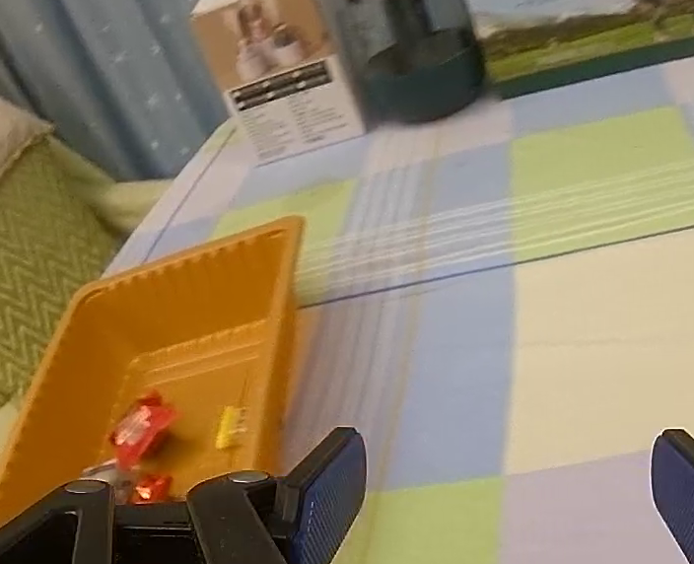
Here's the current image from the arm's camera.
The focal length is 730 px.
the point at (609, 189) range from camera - 20.4 inches.
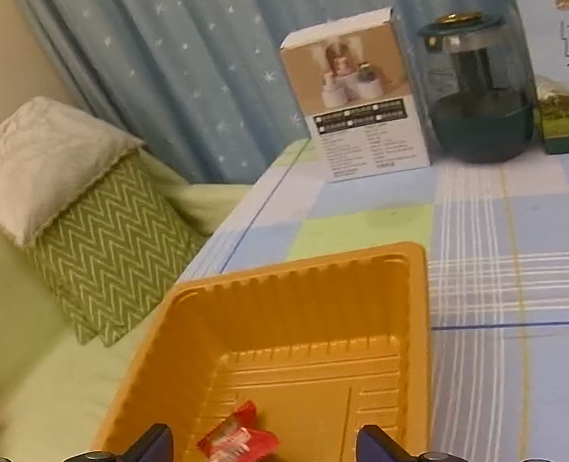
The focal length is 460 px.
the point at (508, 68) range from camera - 18.4 inches.
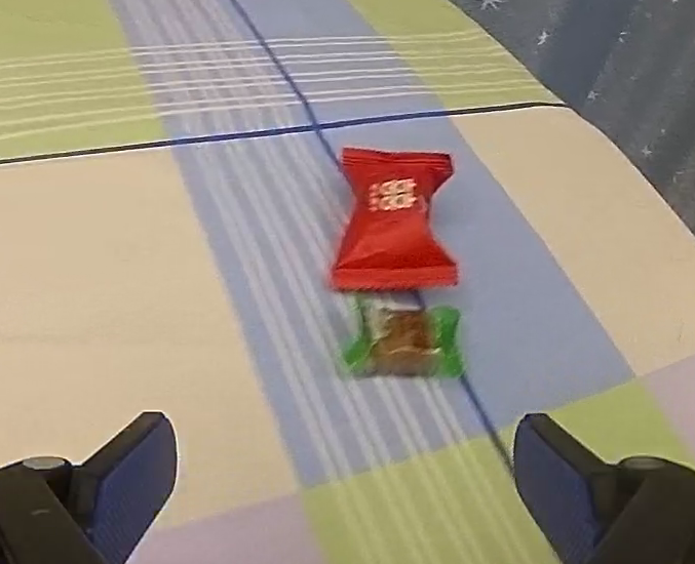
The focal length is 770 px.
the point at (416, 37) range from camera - 17.7 inches.
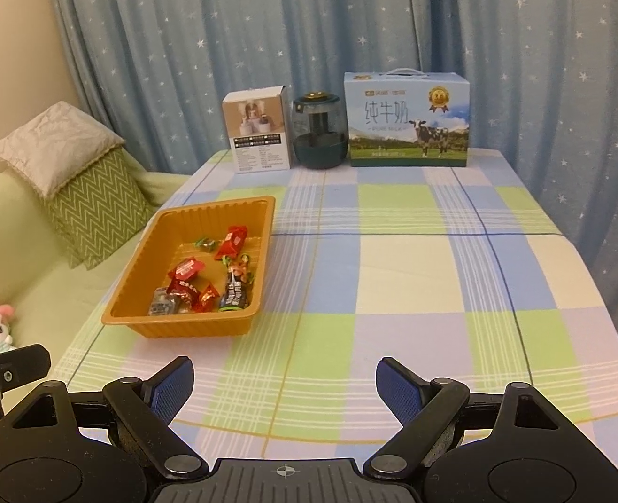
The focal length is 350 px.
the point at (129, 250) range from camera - 48.1 inches.
